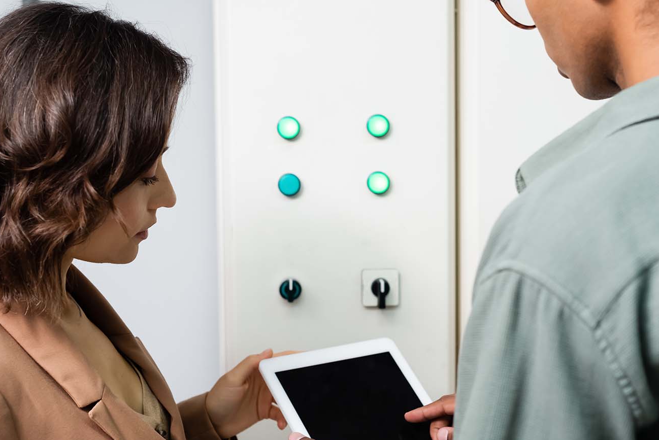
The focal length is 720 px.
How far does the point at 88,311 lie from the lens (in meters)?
1.05

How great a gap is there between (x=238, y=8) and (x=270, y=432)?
2.53ft

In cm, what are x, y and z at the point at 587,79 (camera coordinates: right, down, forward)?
(24, -13, 69)

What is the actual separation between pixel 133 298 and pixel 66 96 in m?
0.91

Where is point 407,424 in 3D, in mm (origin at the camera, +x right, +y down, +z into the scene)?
(111, 288, 1021)

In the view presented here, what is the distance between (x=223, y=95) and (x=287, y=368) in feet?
1.66

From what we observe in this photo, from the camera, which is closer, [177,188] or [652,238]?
[652,238]

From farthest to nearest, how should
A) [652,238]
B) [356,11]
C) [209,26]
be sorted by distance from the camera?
[209,26] > [356,11] > [652,238]

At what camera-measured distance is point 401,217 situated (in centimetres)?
131

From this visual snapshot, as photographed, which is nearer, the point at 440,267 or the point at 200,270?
the point at 440,267

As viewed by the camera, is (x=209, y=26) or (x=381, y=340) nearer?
(x=381, y=340)

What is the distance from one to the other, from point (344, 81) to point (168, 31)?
1.64ft

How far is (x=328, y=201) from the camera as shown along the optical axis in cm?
131

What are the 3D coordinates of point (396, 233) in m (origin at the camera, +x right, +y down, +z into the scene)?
(0.12, 0.03, 1.32)

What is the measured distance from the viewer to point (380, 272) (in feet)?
4.33

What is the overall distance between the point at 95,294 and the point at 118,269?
0.59 metres

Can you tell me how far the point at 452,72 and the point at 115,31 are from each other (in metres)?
0.64

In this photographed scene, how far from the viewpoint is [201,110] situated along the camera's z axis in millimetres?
1596

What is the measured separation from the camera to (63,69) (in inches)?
31.8

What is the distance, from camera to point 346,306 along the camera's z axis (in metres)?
1.32

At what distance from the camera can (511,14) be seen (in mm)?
1278

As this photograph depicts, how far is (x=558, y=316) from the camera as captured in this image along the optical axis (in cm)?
49

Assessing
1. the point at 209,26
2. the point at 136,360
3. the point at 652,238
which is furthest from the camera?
the point at 209,26
